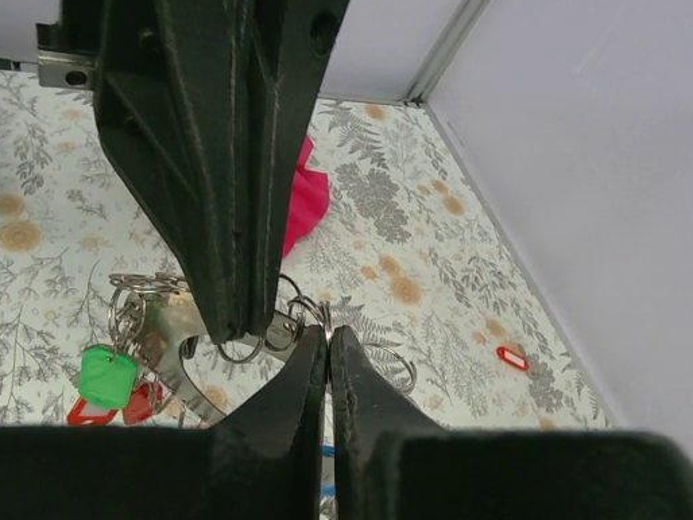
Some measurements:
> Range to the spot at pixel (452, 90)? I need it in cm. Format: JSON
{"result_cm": 97.2}
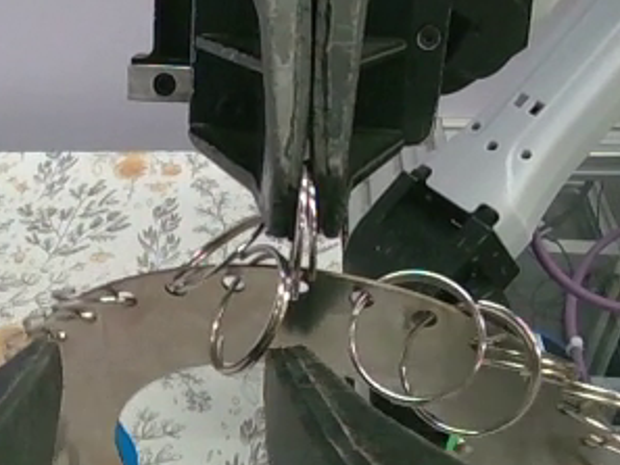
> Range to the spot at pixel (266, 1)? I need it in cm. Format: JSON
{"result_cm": 15.0}
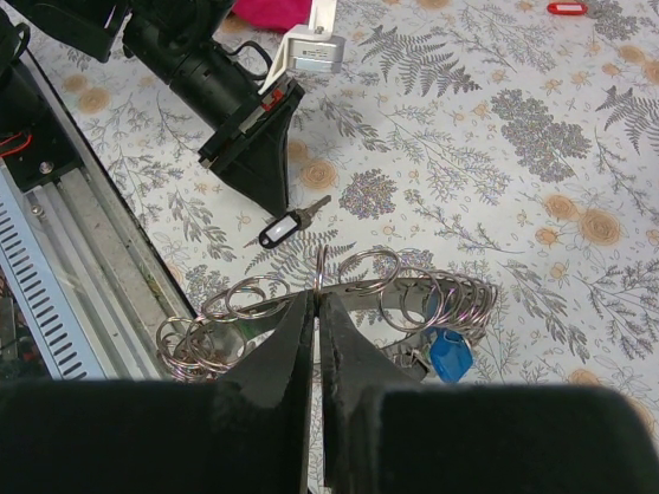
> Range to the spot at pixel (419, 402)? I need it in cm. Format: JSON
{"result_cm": 3.4}
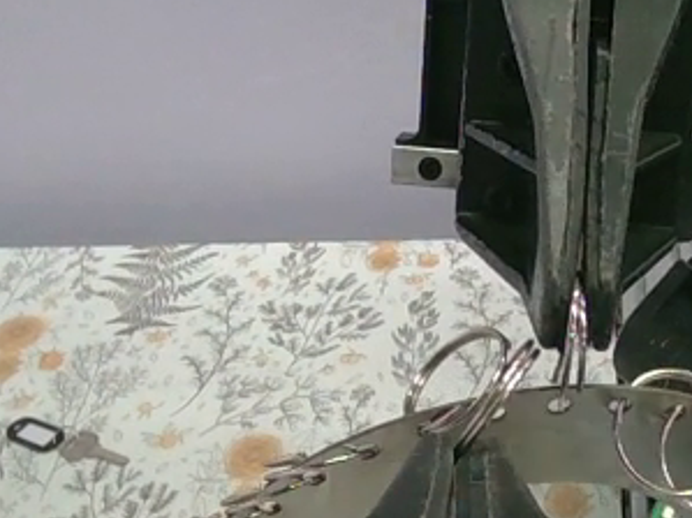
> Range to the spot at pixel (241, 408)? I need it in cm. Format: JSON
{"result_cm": 64.9}
